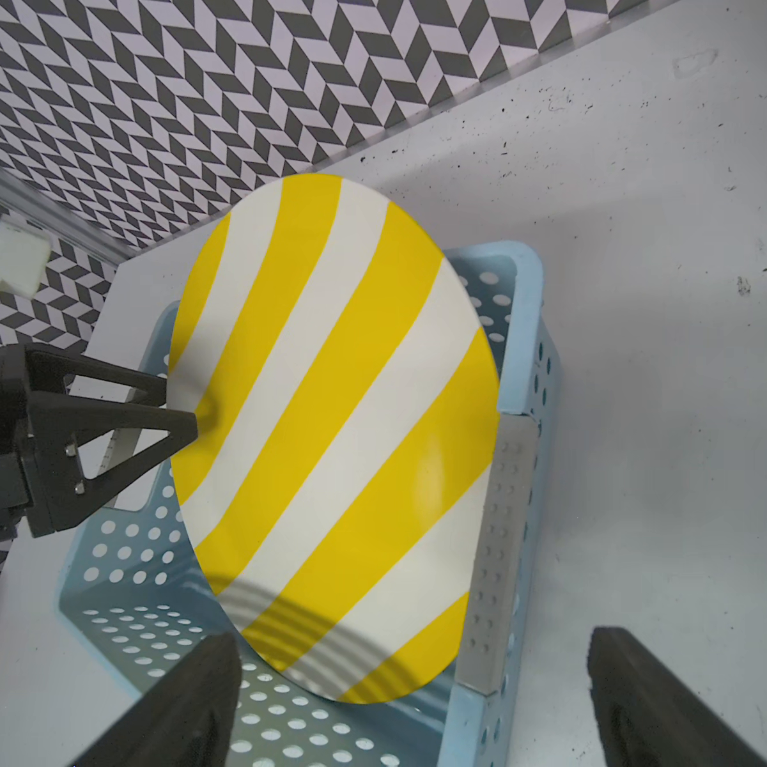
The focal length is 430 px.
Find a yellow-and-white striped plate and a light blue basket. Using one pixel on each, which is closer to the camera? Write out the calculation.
Yellow-and-white striped plate: pixel (332, 369), depth ~ 20.4 cm
Light blue basket: pixel (140, 608), depth ~ 29.5 cm
Compare the depths: 20.4 < 29.5
Answer: yellow-and-white striped plate
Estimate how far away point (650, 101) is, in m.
0.25
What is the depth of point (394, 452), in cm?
19.1
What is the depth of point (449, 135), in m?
0.34
